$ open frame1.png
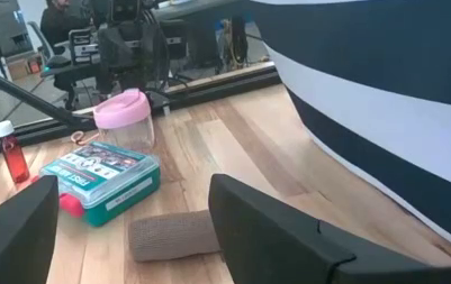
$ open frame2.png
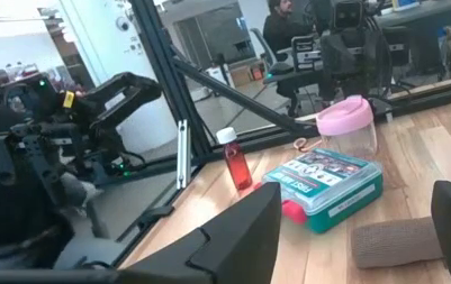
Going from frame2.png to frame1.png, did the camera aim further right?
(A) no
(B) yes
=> B
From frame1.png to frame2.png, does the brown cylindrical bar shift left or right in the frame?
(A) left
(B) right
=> B
